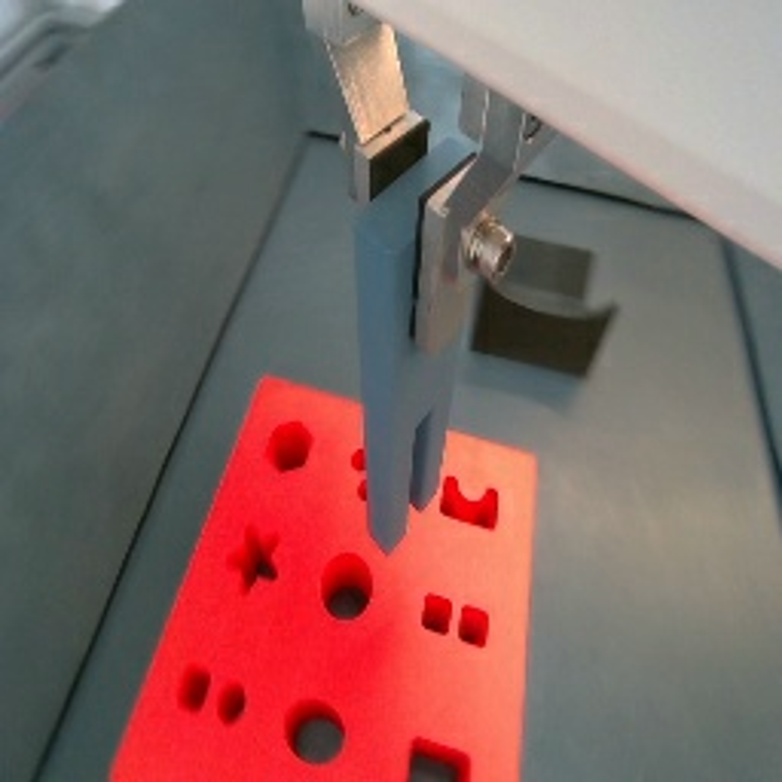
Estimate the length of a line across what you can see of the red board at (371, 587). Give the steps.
Physical size: about 22.8 cm
Opposite edges: (187, 579), (526, 595)
Apparent size = sqrt((526 - 187)^2 + (595 - 579)^2) = 339 px
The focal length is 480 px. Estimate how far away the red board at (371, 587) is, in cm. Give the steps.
Depth = focal length * physical size / apparent size = 480 * 22.8 / 339 = 32.3 cm
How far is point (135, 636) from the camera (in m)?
0.349
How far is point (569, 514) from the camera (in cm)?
40.3
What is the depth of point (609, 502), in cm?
41.0
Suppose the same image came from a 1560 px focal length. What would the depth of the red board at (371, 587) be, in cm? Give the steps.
Depth = focal length * physical size / apparent size = 1560 * 22.8 / 339 = 104.9 cm
